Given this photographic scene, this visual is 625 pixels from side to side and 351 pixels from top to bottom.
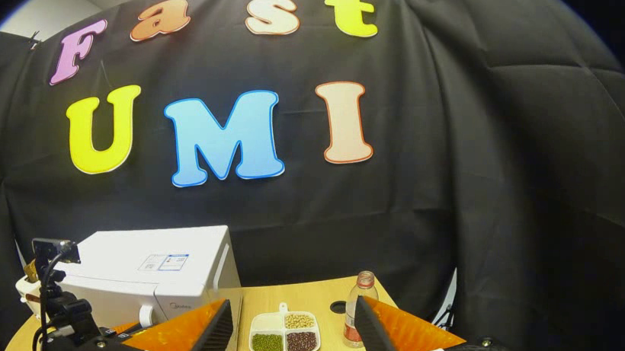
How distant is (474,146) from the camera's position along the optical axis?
590 mm

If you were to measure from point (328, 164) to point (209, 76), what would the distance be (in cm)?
49.9

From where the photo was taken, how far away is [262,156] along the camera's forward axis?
72.2 centimetres

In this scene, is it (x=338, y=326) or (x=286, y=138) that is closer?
(x=338, y=326)

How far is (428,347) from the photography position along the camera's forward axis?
0.229 ft

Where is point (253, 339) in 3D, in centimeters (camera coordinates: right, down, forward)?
(-12.6, 41.3, 41.2)

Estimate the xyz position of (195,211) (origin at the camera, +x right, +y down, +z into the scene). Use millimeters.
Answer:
(-359, 119, 679)

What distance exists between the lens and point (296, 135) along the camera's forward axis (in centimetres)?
74.2

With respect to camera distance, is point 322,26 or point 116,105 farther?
point 322,26

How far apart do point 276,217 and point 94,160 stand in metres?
0.660

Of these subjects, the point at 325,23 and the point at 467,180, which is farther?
the point at 325,23

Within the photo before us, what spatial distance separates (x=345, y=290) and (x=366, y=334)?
595 mm

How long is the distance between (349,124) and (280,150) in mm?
245

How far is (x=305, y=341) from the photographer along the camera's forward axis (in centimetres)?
41.3

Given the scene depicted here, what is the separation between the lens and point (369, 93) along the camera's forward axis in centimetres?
78.8

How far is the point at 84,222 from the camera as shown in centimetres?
54.4

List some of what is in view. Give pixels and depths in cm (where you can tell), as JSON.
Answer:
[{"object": "microwave", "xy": [162, 267], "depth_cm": 34.6}, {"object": "red label", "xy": [352, 331]}]

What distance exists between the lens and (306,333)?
441 mm
